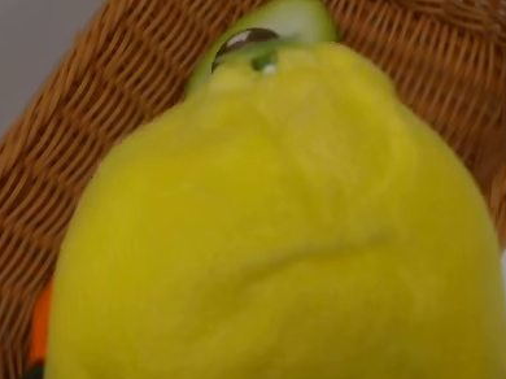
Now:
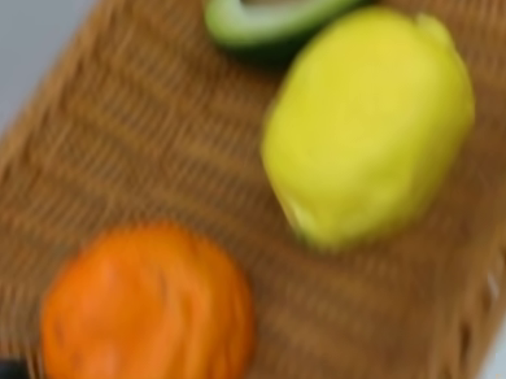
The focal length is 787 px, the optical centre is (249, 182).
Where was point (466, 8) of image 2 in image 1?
[425, 49]
